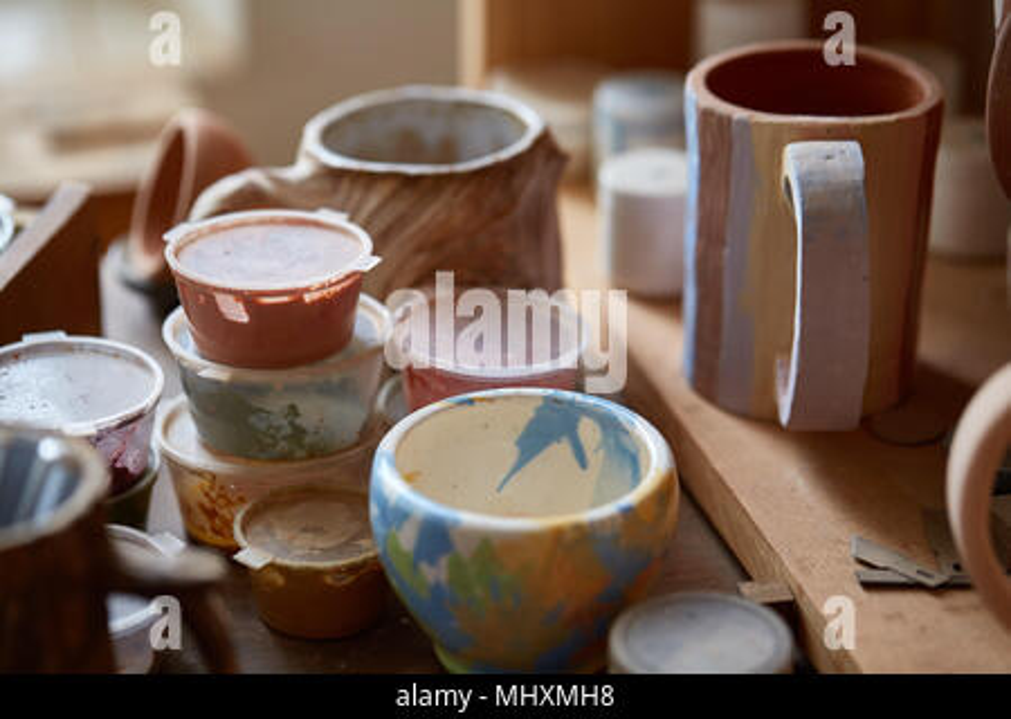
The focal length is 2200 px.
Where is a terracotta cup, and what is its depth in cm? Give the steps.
Pixel: (807, 230)
Edges: (794, 428), (816, 46)
Apparent size = √((816 − 794)² + (428 − 46)²) = 383 px
Actual size ≈ 13.5 cm
Depth = focal length × actual size ÷ apparent size = 2200 × 13.5 ÷ 383 = 77.5 cm
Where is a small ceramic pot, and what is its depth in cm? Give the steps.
Pixel: (425, 185)
Edges: (214, 185), (556, 207)
Apparent size = √((556 − 214)² + (207 − 185)²) = 343 px
Actual size ≈ 12.9 cm
Depth = focal length × actual size ÷ apparent size = 2200 × 12.9 ÷ 343 = 82.7 cm
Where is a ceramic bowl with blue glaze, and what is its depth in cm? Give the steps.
Pixel: (522, 524)
Edges: (380, 558), (677, 486)
Apparent size = √((677 − 380)² + (558 − 486)²) = 306 px
Actual size ≈ 9.4 cm
Depth = focal length × actual size ÷ apparent size = 2200 × 9.4 ÷ 306 = 67.6 cm
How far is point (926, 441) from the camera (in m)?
0.794
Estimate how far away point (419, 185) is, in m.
0.809
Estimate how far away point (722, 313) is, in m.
0.804
